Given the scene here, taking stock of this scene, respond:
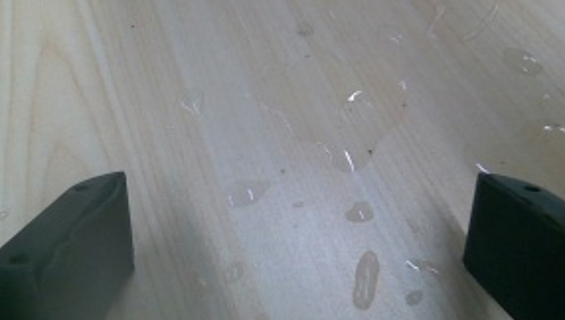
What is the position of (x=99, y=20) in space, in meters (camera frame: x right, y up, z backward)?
(-0.061, 0.047, -0.141)

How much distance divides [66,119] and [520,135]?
0.423ft

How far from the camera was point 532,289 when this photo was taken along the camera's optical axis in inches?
3.00

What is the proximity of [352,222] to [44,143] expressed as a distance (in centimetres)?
8.7

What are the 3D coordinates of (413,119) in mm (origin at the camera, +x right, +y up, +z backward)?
(37, 11, -125)

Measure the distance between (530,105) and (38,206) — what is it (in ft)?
0.458

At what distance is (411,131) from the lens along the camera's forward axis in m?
0.123

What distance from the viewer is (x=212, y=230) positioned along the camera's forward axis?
0.346ft

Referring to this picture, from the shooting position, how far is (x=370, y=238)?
106 mm

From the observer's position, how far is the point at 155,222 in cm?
10.6

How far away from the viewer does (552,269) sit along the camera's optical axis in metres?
0.072

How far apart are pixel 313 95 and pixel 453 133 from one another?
4.1 centimetres

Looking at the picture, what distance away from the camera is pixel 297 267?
102 millimetres

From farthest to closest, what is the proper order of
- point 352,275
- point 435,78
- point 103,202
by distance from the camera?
point 435,78, point 352,275, point 103,202

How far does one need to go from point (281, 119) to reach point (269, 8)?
4.6 cm

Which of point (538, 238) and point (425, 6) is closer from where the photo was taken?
point (538, 238)

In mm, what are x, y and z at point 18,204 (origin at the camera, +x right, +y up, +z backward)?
(-68, -11, -107)

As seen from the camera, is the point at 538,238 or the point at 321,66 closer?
the point at 538,238

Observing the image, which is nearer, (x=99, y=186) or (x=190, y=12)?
(x=99, y=186)

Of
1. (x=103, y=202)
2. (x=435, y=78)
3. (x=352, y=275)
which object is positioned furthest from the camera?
(x=435, y=78)

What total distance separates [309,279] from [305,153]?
3.5 centimetres

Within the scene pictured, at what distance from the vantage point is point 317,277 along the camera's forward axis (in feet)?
0.330

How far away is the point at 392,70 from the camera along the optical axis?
0.134 meters
